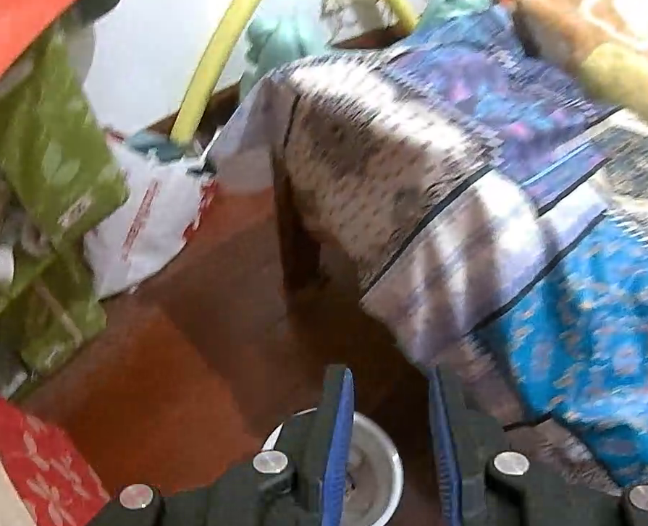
(1) how far apart the spot at pixel 201,242 and the white plastic bag at 147,228
Solution: I get 151 mm.
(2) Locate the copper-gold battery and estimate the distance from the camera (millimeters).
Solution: This image doesn't seem to have a copper-gold battery in it.
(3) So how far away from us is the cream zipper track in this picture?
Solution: The camera can't see the cream zipper track from here.
